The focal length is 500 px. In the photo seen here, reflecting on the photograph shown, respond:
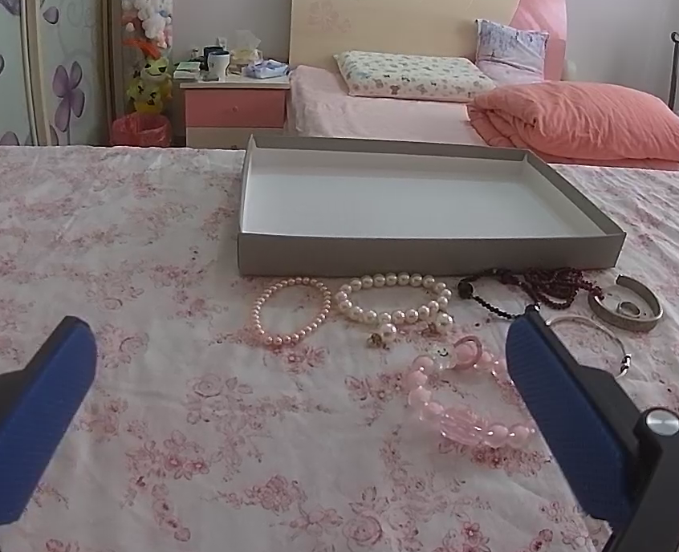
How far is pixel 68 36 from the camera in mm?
1469

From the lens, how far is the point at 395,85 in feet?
5.968

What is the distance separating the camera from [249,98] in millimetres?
1911

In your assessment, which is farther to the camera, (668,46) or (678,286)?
(668,46)

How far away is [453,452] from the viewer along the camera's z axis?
237mm

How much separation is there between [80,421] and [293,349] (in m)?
0.129

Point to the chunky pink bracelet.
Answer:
(465, 403)

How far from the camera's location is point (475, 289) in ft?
1.177

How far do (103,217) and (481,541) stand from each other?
0.369 meters

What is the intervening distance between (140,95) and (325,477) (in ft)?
6.978

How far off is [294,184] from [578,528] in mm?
385

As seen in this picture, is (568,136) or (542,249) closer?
(542,249)

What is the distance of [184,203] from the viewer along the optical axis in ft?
1.387

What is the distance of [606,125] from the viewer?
1245 mm

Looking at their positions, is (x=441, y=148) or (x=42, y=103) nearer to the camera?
(x=441, y=148)

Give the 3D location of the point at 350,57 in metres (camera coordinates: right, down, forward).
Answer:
(0.055, -0.926, 1.958)

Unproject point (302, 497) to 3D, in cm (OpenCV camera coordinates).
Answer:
(-1.5, 10.2, 21.0)

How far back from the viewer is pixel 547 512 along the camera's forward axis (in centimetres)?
20.5
